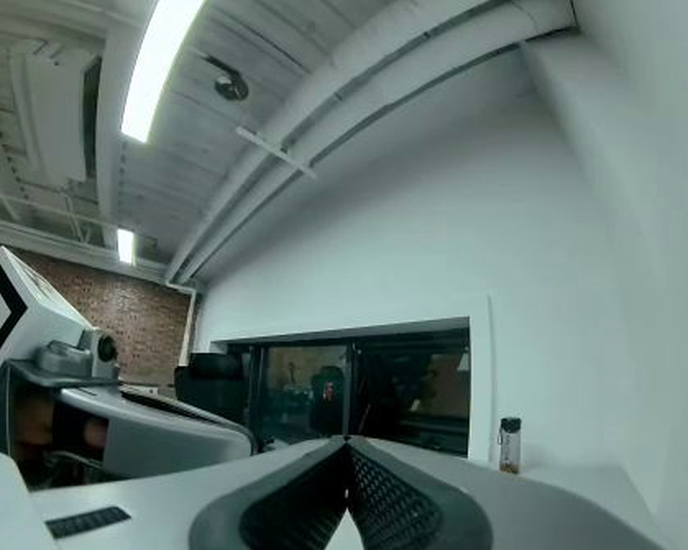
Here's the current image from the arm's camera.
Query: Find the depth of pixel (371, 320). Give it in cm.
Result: 137 cm
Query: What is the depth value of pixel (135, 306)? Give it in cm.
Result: 350 cm
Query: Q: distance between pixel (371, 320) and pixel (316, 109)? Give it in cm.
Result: 128 cm
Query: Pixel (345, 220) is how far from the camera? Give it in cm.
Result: 185 cm
